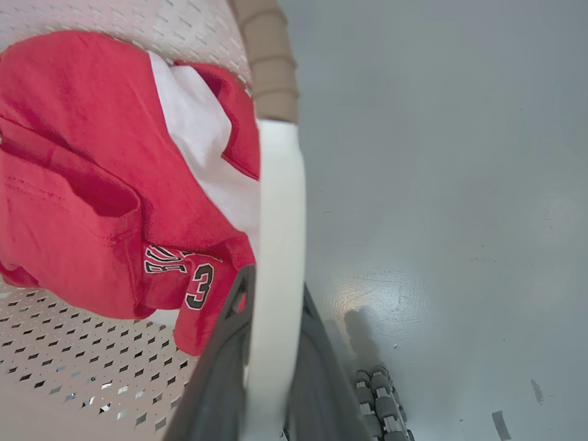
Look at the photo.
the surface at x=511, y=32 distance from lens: 0.347 m
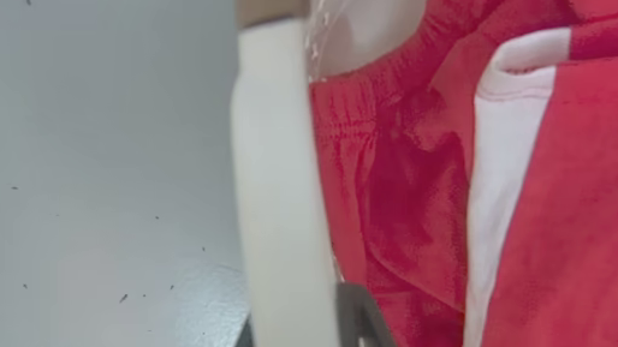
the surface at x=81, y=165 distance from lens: 0.249 m
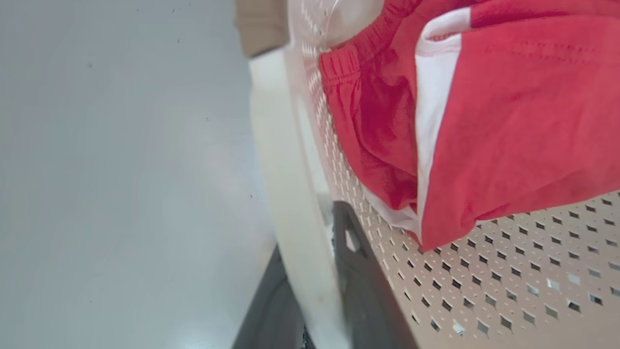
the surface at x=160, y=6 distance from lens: 0.326 m
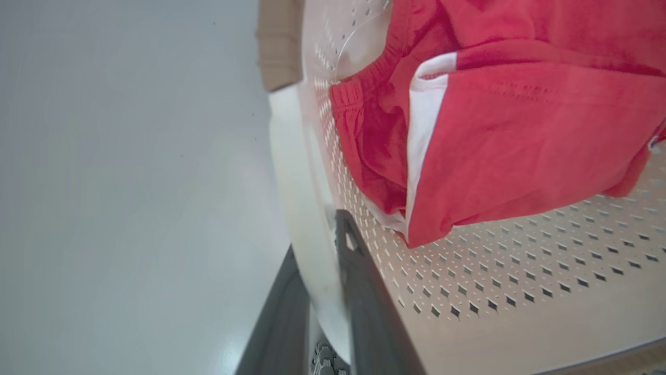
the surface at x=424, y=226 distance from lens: 0.152 m
